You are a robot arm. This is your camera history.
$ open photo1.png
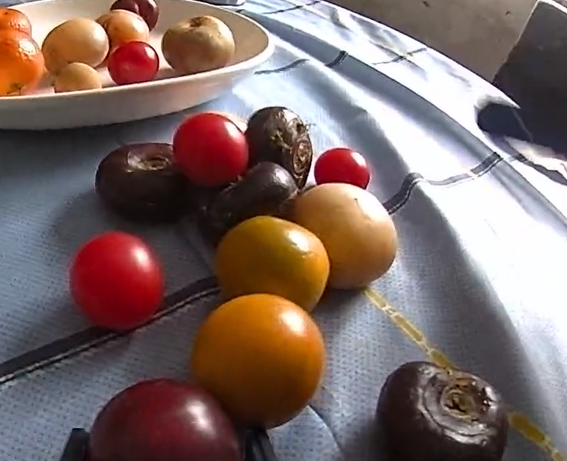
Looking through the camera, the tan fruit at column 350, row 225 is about 6.6 in away.
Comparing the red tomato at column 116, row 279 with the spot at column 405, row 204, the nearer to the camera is the red tomato at column 116, row 279.
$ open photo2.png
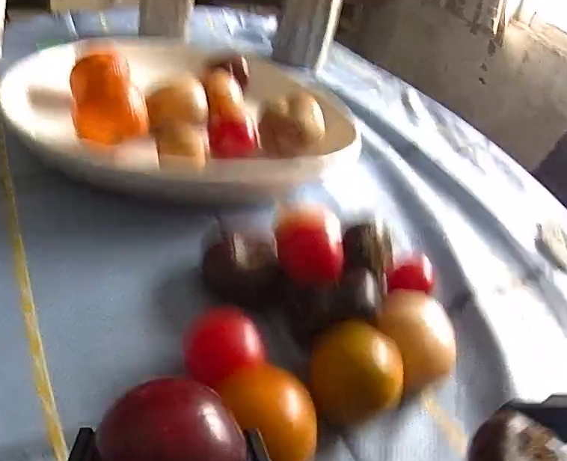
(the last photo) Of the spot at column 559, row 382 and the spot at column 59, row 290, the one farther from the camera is the spot at column 559, row 382.
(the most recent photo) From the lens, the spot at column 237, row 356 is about 5.9 in away.
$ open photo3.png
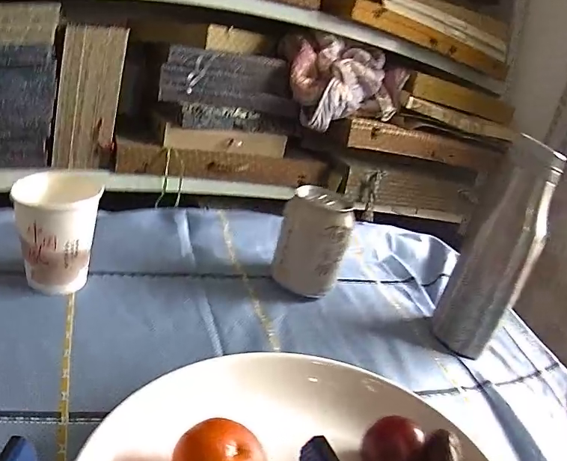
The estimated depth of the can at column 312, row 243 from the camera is 15.7 in.
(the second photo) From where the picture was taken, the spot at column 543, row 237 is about 15.0 in away.
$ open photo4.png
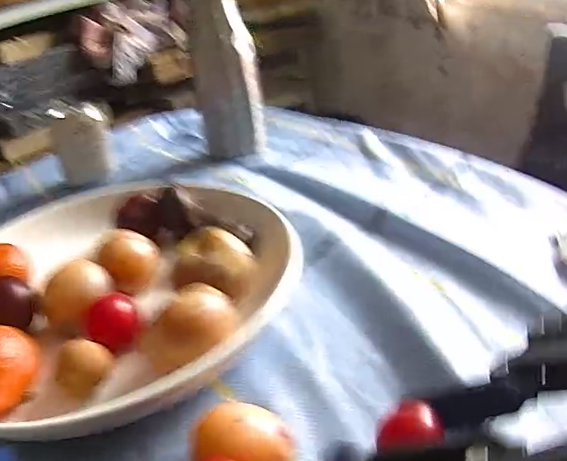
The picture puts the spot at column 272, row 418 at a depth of 6.4 in.
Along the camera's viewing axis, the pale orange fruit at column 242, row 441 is 6.0 in out.
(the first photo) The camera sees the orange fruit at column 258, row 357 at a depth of 4.2 in.
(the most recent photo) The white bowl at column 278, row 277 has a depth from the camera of 9.5 in.
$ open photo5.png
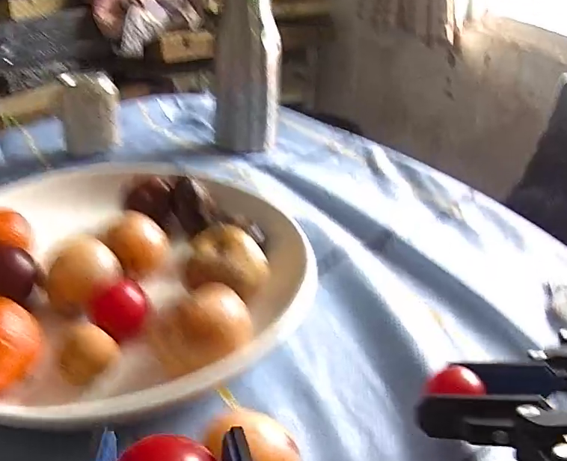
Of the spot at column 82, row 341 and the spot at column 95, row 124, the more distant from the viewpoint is the spot at column 95, row 124.
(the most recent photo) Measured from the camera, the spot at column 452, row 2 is 47.3 in away.
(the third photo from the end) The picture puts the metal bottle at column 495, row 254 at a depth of 15.1 in.
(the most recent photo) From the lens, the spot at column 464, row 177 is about 58.9 in away.
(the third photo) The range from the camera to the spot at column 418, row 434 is 9.3 in.
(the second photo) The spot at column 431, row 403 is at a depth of 7.4 in.
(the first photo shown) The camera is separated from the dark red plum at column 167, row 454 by 3.3 in.
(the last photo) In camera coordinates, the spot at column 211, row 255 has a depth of 9.3 in.
